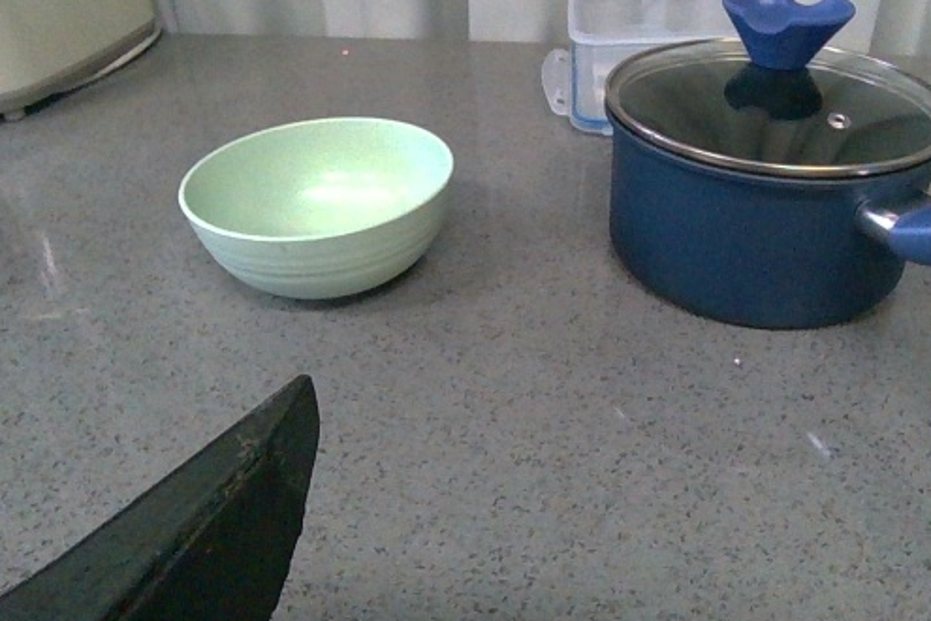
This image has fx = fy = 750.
(1) Any idea how wide the green bowl at (x=320, y=202) is (cm)? Roughly is fine.
Solution: 12
(2) Guess how far the green bowl at (x=320, y=202) is from the lens. Answer in cm. Roughly is fine.
Solution: 43
